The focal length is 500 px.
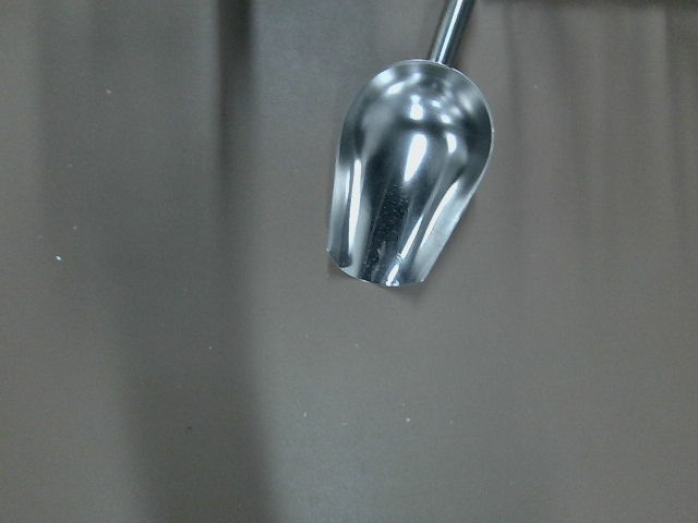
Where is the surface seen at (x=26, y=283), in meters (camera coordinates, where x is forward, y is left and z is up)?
(0.343, 0.221, -0.016)

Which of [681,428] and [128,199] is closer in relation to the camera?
[128,199]

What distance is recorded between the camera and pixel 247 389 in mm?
351

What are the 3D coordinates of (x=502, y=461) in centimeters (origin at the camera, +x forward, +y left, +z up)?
(36.2, -10.9, -14.5)

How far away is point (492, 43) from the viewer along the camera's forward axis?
36.1 cm

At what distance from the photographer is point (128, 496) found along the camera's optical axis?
13.63 inches

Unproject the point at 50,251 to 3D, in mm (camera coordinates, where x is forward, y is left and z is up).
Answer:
(344, 205, 6)

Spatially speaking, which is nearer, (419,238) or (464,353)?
(419,238)

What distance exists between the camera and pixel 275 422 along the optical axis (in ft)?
1.156

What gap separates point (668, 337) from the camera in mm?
369

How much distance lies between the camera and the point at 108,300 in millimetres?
346

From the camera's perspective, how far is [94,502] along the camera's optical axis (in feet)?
1.132

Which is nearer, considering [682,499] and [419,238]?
[419,238]

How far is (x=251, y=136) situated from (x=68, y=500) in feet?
0.920

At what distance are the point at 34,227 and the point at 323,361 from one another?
0.715 feet

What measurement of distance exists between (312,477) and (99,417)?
5.99 inches

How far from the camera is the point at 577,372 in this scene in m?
0.365

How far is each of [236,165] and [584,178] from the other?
0.817ft

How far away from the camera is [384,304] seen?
357 mm

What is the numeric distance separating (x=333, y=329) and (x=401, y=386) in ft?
0.208

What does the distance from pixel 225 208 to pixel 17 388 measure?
187 millimetres
